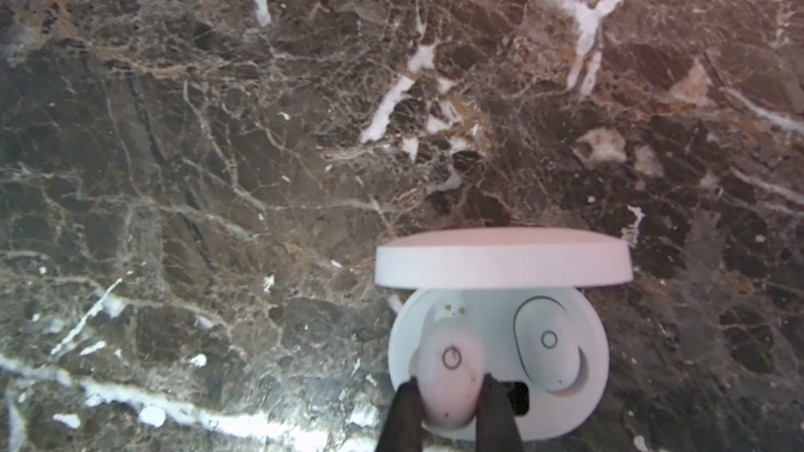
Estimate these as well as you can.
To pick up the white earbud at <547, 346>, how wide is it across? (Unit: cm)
It's about 1.5 centimetres across.

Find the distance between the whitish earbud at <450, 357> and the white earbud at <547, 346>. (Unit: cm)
Roughly 3.1 centimetres.

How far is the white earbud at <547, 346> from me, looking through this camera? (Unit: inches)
That's 4.1 inches.

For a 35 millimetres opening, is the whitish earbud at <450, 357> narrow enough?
yes

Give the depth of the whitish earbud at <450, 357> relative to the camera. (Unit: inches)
Roughly 3.4 inches.

